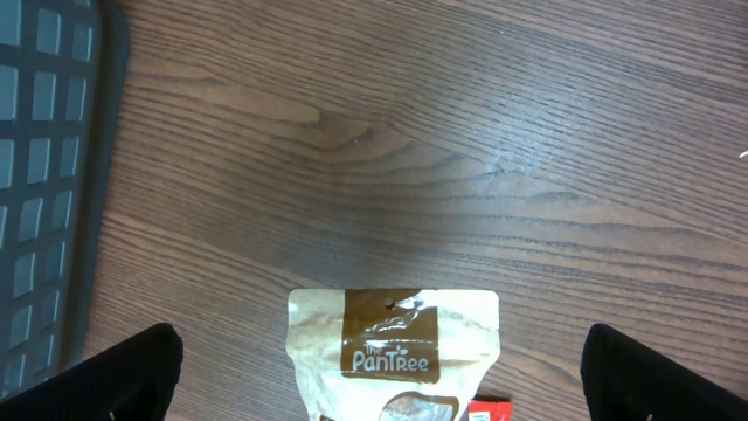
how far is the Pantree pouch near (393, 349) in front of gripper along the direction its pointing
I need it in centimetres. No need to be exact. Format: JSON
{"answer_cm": 13}
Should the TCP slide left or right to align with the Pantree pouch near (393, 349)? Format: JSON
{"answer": "right"}
